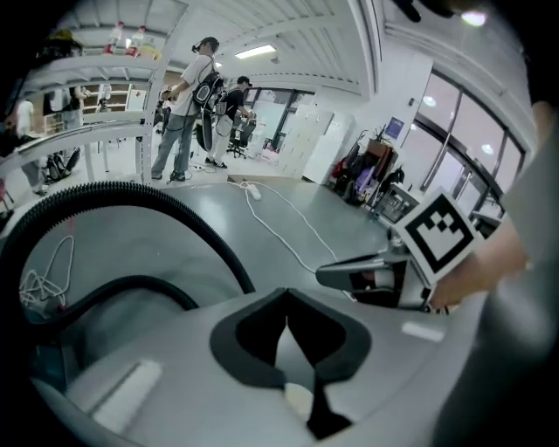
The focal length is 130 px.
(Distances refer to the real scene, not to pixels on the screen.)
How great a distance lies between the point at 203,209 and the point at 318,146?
9.210 feet

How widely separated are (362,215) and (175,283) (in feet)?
8.451

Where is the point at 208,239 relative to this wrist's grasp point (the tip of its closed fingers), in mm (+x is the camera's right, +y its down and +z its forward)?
(-198, -14, 197)

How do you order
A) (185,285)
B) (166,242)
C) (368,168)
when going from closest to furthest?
1. (185,285)
2. (166,242)
3. (368,168)

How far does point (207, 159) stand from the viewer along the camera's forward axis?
6.878 feet

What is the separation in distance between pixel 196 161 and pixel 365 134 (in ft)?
10.793

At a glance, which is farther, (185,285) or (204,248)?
(204,248)

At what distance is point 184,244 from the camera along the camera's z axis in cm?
46.4

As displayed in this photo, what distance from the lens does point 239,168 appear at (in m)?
2.525

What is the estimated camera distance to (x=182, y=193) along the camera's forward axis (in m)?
0.709

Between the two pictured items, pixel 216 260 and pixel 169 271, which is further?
pixel 216 260

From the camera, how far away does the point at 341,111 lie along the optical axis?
243.1cm

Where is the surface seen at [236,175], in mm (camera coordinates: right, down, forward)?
(-686, -707, 1806)

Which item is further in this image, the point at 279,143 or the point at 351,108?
the point at 279,143

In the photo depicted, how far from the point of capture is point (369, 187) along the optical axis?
2.368m

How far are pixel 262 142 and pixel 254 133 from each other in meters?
0.387

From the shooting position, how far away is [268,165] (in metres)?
3.684

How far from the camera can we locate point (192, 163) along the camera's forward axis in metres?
1.876

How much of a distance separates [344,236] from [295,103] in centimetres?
435.8

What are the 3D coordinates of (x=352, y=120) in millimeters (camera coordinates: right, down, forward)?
(1456, -2180, 2168)

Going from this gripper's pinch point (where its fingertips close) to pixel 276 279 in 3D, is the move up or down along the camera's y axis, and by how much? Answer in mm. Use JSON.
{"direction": "down", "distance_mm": 174}

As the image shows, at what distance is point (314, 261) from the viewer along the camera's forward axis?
0.682 meters

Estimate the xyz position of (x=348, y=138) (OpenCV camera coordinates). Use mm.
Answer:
(1486, -1947, 2498)

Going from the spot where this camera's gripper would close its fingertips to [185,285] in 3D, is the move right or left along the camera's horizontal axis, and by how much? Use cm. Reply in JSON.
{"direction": "left", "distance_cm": 32.8}

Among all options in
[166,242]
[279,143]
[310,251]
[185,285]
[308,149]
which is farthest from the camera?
[279,143]

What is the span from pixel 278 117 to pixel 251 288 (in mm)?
4845

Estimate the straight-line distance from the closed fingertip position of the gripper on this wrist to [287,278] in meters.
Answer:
0.462
